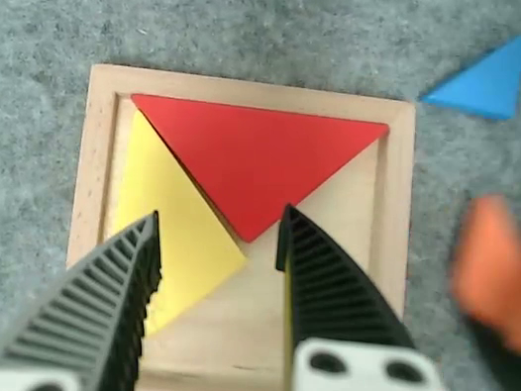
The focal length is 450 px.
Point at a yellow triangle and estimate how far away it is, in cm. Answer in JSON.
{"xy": [202, 255], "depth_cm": 16.0}
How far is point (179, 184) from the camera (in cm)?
16.1
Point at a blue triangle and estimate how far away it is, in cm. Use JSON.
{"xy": [484, 91], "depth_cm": 17.4}
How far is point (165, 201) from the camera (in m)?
0.162
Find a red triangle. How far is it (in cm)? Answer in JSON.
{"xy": [258, 160], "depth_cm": 16.4}
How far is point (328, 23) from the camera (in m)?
0.180
